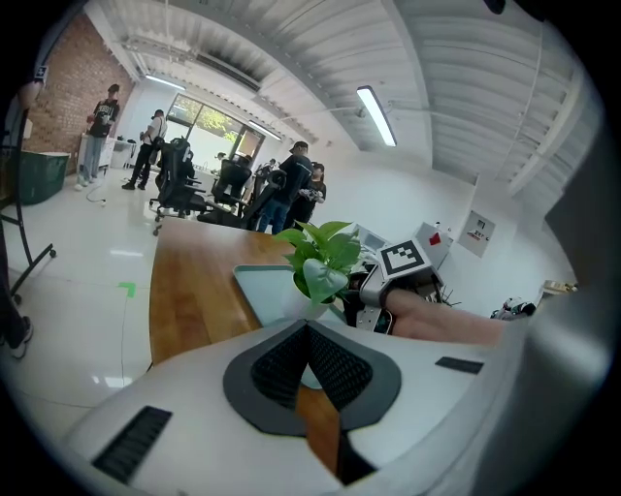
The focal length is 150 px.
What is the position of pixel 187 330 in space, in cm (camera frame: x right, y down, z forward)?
(-19.7, 13.9, 17.9)

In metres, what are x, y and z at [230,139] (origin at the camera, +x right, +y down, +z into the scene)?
(-2.643, -3.618, 3.982)

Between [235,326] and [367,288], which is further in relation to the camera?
[235,326]

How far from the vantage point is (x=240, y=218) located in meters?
1.387

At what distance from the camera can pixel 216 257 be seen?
0.393 meters

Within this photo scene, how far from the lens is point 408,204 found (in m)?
2.678

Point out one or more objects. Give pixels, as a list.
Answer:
- flower [320,261]

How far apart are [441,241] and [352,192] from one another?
7.570ft

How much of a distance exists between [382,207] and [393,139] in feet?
4.781

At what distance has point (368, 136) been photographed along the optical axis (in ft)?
9.323

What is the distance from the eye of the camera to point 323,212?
153.15 inches

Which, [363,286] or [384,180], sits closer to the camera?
[363,286]

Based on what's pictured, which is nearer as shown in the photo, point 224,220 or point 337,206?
point 224,220

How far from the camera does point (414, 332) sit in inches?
5.50

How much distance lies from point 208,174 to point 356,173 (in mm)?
4301

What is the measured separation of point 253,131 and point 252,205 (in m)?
5.033

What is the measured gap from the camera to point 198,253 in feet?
1.190

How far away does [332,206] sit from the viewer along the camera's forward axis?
3.746 meters
